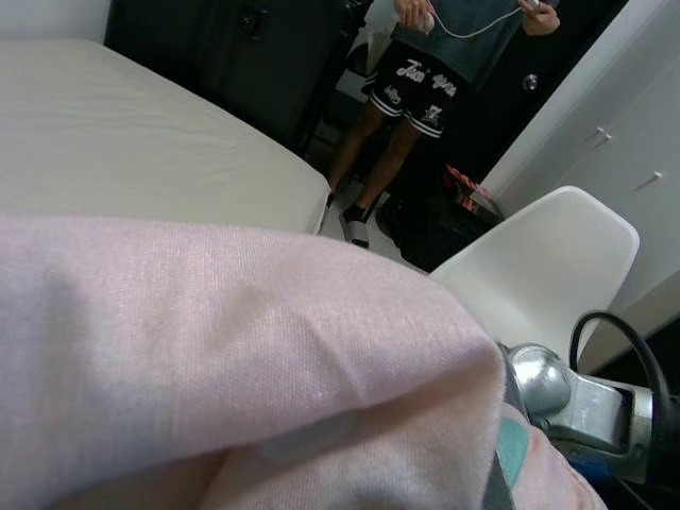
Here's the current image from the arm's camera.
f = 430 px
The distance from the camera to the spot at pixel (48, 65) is 93.7 cm.
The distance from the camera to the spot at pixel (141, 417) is 7.6 cm.
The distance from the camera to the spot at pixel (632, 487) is 30.5 cm.
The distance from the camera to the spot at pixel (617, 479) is 30.4 cm.
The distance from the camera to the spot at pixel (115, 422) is 7.6 cm.
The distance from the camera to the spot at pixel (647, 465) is 27.7 cm.
